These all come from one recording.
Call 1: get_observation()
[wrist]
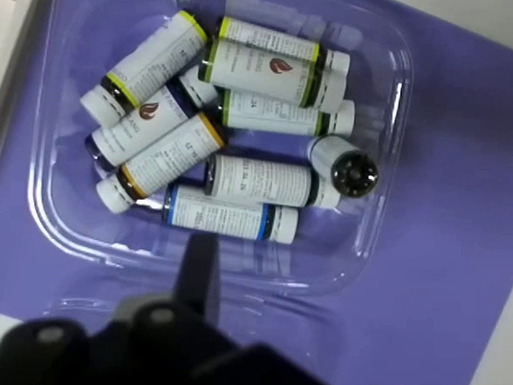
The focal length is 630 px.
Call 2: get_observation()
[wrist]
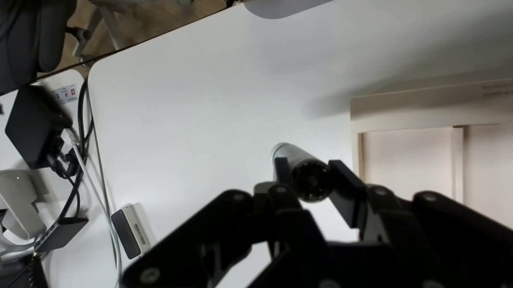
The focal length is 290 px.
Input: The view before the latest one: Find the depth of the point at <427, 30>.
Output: About 37 cm
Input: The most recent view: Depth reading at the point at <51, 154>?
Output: About 55 cm
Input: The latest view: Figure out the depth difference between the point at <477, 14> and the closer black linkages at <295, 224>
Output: About 17 cm
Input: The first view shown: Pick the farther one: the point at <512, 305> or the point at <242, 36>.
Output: The point at <512, 305>
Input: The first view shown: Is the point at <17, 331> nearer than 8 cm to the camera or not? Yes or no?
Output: No
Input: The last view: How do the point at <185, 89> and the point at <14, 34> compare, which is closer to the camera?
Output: The point at <185, 89>
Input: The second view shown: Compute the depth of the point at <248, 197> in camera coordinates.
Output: About 12 cm
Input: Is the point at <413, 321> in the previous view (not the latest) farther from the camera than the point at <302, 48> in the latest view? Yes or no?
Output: Yes
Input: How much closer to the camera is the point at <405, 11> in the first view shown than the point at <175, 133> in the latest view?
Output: 6 cm
